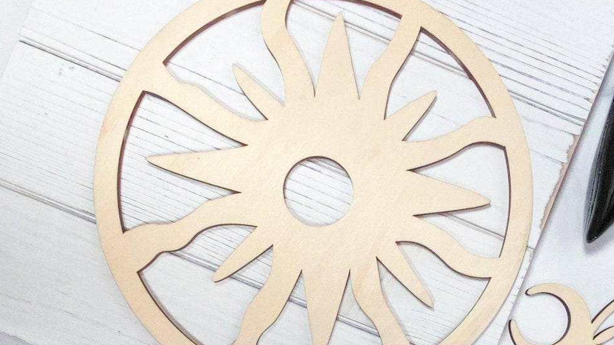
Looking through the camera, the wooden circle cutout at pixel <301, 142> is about 0.564 m away.
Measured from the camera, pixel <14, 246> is 0.567 m away.
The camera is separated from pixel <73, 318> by 0.568 m.
